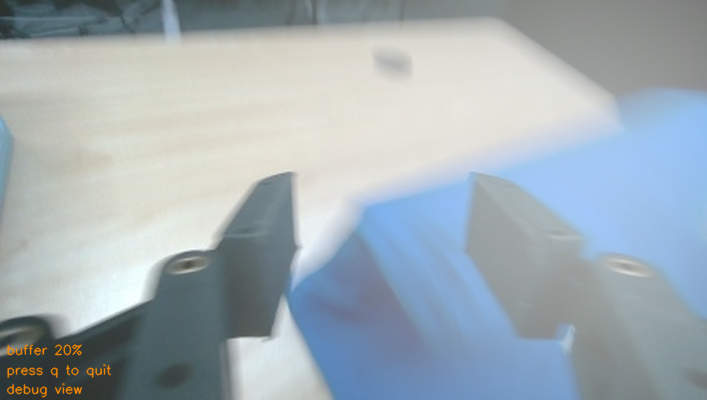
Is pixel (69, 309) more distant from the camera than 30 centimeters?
no
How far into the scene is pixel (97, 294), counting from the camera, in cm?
approx. 19.6 centimeters
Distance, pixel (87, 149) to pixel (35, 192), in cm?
approx. 4.7 centimeters
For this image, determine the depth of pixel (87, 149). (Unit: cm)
approx. 26.5 centimeters
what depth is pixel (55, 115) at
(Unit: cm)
approx. 28.2 centimeters
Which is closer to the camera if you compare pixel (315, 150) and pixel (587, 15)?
pixel (315, 150)
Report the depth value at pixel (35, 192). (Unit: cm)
approx. 23.2 centimeters
